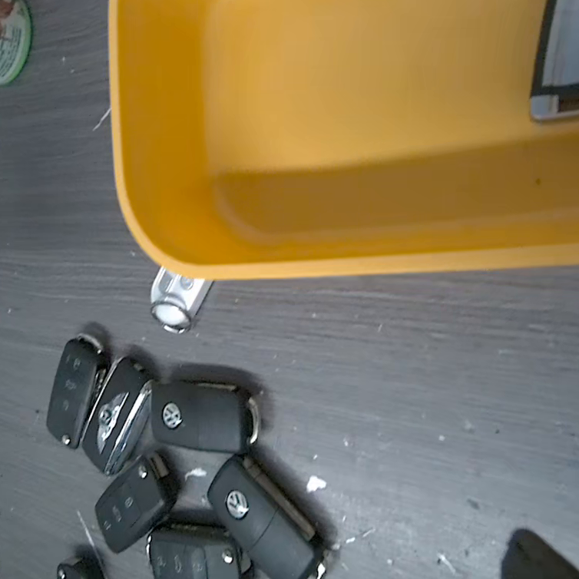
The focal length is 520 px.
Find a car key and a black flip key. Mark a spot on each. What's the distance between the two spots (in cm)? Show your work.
Car key: pixel (261, 516), depth ≈ 26.0 cm
Black flip key: pixel (204, 417), depth ≈ 28.1 cm
Gap across the image ≈ 5.1 cm
Depth gap = 28.1 - 26.0 = 2.1 cm
Straight-line distance = √(gap across the image² + depth gap²) = √(5.1² + 2.1²) = 5.5 cm
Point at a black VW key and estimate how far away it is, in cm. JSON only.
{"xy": [200, 564], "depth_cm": 28.1}
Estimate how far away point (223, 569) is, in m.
0.274
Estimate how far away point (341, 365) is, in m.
0.256
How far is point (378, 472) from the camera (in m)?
0.246
